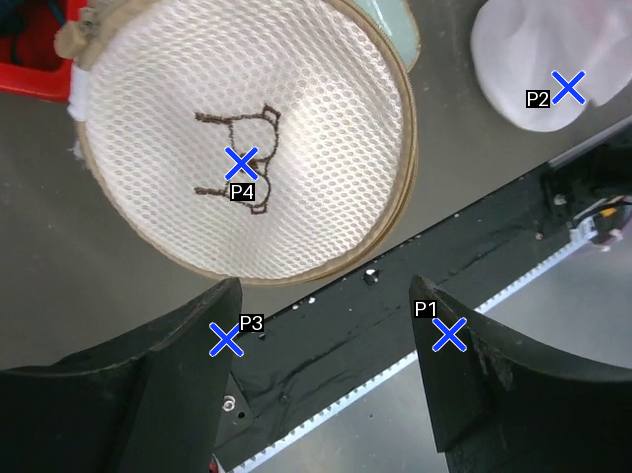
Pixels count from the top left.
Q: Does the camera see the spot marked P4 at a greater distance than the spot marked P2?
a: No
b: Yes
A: a
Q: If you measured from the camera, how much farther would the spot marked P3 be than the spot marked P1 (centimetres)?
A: 2.8 centimeters
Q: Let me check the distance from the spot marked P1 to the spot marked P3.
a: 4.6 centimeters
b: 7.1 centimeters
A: b
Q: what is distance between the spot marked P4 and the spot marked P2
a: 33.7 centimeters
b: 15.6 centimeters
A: a
